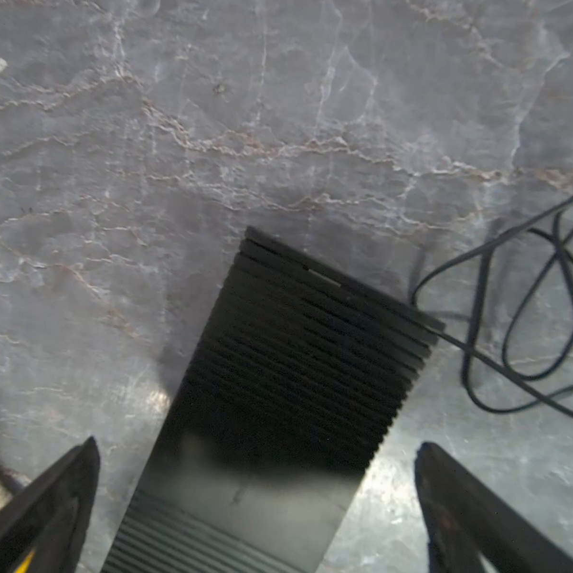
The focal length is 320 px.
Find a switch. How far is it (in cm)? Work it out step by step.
Location: (304, 347)
Endpoints: (174, 398), (361, 479)
Apparent size = √((361 − 174)² + (479 − 398)²) = 204 px
True size ≈ 6.4 cm
Depth = focal length × true size ÷ apparent size = 320 × 6.4 ÷ 204 = 10.0 cm
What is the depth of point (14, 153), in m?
0.12
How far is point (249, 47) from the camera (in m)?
0.12
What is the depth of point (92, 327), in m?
0.13
